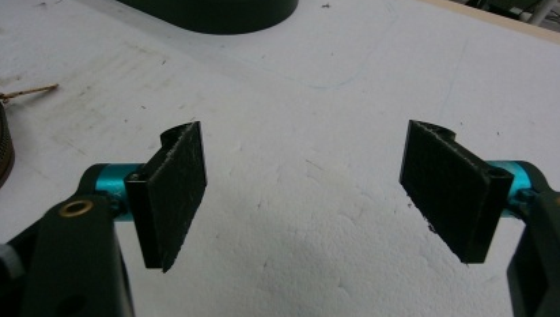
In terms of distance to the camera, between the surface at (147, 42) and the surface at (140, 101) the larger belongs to the surface at (147, 42).
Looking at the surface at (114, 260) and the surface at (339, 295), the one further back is the surface at (339, 295).
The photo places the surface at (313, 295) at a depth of 139 millimetres.
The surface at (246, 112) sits 209 millimetres from the camera.
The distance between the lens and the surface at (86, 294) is 48 millimetres.
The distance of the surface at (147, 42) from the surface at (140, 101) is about 75 millimetres.
